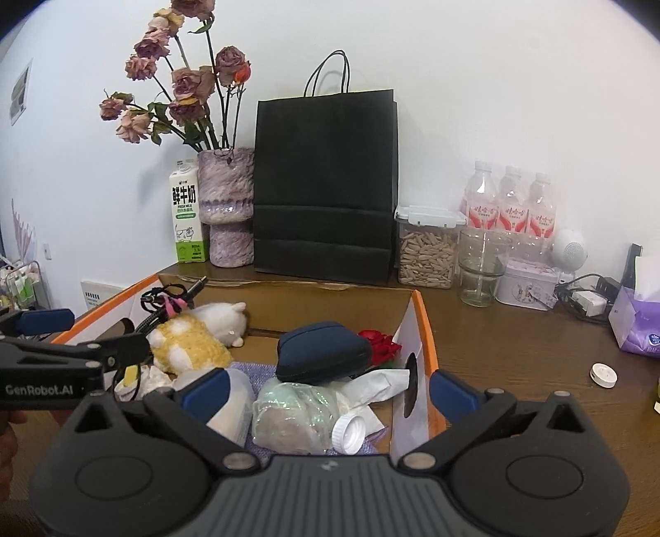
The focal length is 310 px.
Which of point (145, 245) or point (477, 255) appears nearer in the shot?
point (477, 255)

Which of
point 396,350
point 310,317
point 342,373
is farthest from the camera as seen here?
point 310,317

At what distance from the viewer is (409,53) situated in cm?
43.6

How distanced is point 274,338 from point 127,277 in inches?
32.64

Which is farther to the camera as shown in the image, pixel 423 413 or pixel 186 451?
pixel 423 413

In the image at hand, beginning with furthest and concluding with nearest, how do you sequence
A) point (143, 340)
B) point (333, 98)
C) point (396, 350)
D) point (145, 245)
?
point (145, 245) > point (333, 98) > point (396, 350) > point (143, 340)

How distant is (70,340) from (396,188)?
52.6 centimetres

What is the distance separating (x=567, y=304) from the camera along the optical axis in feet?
1.423

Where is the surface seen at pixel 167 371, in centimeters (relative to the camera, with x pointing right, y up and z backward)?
(-15.7, -7.1, -25.9)

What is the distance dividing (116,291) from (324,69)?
0.980 metres

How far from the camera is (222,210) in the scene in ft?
1.777

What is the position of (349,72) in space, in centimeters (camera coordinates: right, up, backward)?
(3.6, 44.1, -48.3)

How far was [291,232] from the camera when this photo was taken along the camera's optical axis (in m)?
0.534

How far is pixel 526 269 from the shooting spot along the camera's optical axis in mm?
426

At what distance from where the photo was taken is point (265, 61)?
0.509 meters

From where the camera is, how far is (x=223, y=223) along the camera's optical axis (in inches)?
21.78

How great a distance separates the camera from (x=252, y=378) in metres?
0.240

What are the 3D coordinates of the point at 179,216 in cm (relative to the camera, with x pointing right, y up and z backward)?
(-33.4, 17.9, -60.0)

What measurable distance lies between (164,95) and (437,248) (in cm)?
77.3

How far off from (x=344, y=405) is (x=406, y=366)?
76 mm

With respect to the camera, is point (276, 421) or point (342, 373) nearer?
point (276, 421)

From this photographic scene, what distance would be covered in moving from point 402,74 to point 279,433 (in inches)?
23.88

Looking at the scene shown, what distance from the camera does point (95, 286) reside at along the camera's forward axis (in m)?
0.961
